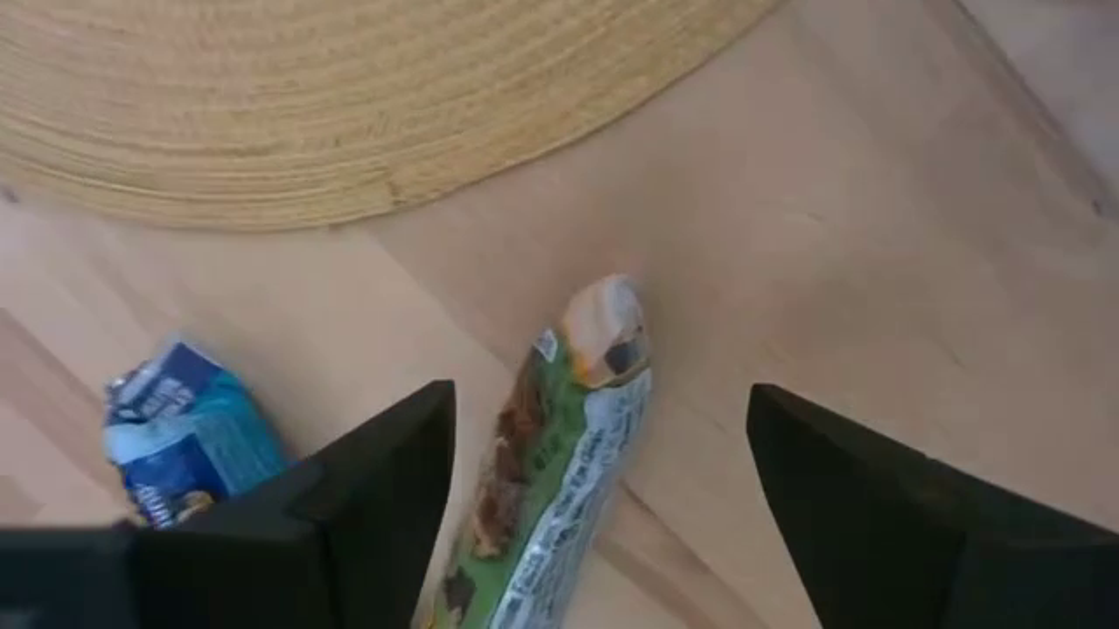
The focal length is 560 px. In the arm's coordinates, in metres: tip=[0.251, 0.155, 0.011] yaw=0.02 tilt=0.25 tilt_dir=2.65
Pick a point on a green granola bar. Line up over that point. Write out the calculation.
Green granola bar: at (560, 463)
Going straight down, the gripper lands at: (613, 407)
Error right in the image: about -0.009 m
Error up in the image: about -0.010 m
Image right, in the arm's axes = (cos(yaw), sin(yaw)) = (cos(0.02), sin(0.02)) = (1.000, 0.020)
Image up, in the arm's axes = (-sin(yaw), cos(yaw)) = (-0.020, 1.000)
Move = error right * image right + error up * image up = -0.009 * (1.000, 0.020) + (-0.010) * (-0.020, 1.000) = (-0.009, -0.010) m
New position = tip + move = (0.251, 0.155) + (-0.009, -0.010) = (0.242, 0.145) m
Length of the move = sqrt((-0.009)^2 + (-0.010)^2) = 0.013 m
Lined up already (within 0.02 m)? 0.013 < 0.02, so yes
